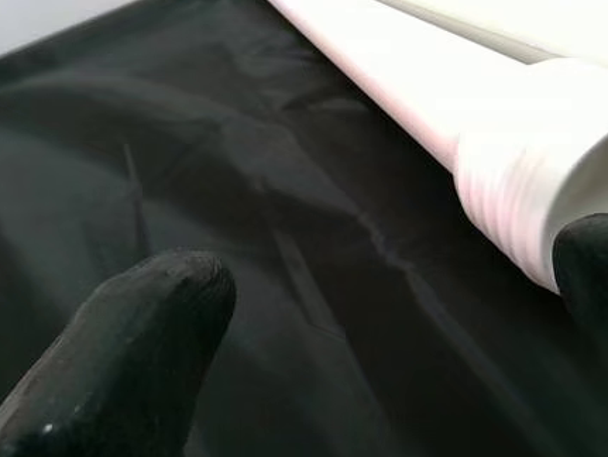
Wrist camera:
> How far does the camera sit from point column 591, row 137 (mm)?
123 millimeters
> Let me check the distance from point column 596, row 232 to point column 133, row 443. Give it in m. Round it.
0.07 meters
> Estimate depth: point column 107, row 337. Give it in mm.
70 millimeters
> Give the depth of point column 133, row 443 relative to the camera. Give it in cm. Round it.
7 centimeters
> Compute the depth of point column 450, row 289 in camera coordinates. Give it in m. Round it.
0.18 meters
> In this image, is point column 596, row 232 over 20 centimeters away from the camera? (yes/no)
no
